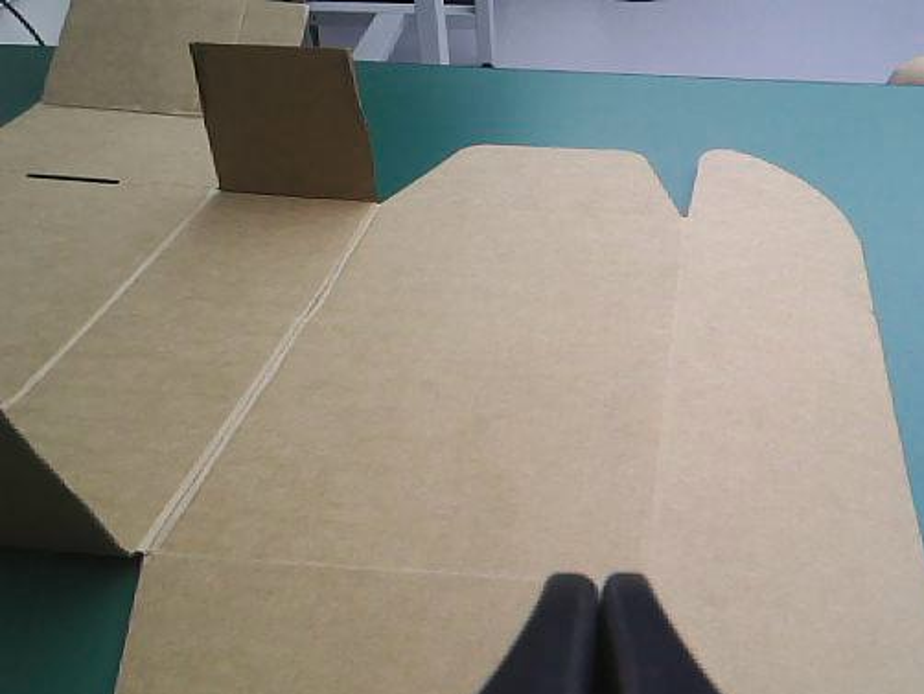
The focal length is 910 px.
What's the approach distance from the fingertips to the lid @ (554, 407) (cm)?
About 27.7 cm along the axis.
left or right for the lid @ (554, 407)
Left for the lid @ (554, 407).
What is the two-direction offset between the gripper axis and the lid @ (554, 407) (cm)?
Shift 1.6 cm left and 7.5 cm down.
